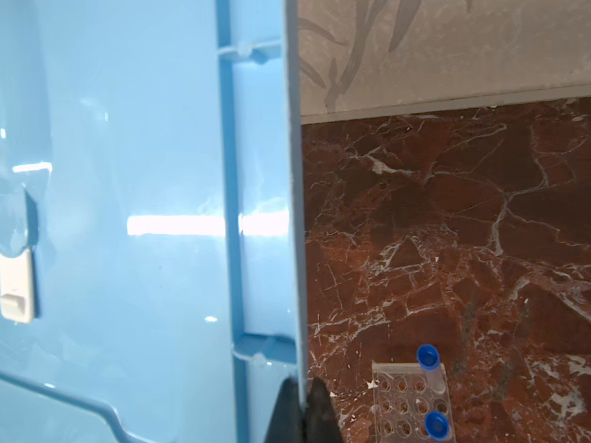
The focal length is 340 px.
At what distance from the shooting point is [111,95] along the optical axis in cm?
11.3

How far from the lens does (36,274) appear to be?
0.143 metres

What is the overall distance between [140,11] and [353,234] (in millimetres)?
430

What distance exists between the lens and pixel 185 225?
110 mm

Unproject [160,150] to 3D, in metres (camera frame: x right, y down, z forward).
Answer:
(-0.044, -0.022, 0.109)

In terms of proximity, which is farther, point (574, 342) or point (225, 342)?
point (574, 342)

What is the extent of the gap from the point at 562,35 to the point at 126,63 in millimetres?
555

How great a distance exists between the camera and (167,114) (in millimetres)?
106

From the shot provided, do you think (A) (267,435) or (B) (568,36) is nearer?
(A) (267,435)

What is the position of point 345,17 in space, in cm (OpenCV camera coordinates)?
(7.5, -28.7, 49.0)

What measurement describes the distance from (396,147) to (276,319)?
1.599 ft

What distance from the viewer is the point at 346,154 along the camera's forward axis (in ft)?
1.881

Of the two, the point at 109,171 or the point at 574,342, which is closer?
the point at 109,171

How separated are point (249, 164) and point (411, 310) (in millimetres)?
386

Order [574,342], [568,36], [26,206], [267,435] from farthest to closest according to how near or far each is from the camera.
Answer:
[568,36], [574,342], [26,206], [267,435]

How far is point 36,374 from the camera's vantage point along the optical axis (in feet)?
0.505

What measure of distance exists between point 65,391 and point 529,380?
404mm

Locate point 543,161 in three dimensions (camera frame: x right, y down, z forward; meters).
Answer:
(0.327, -0.074, 0.439)

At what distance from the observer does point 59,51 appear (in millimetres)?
119

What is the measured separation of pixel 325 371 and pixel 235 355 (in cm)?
36.7

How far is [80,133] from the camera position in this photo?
4.77 inches

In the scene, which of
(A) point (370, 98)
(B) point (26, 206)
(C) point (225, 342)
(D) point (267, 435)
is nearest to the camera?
(D) point (267, 435)

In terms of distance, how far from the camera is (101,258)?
0.127m
